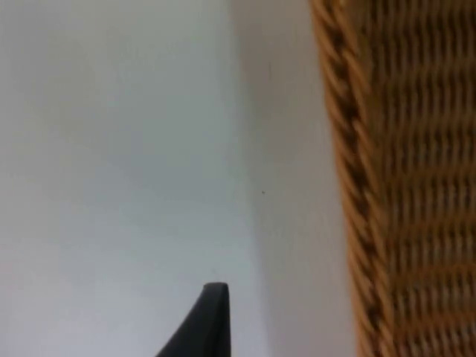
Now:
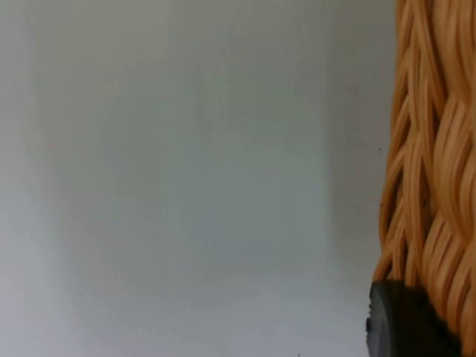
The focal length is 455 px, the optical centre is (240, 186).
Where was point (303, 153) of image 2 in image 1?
out of view
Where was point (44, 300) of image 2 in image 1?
out of view
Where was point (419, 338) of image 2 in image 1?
on the gripper
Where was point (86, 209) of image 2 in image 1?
out of view
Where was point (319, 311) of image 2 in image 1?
out of view
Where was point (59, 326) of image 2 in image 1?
out of view
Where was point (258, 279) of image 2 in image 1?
out of view
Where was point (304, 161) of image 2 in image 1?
out of view
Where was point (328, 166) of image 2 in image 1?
out of view
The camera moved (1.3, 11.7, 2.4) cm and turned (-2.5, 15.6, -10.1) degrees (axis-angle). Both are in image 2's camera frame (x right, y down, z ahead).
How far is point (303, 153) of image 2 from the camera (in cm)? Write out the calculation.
Match in image 1: out of view, so can't triangulate
Depth by eye: about 26.5 cm
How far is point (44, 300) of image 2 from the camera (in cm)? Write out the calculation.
Match in image 1: out of view, so can't triangulate
Depth by eye: about 23.2 cm
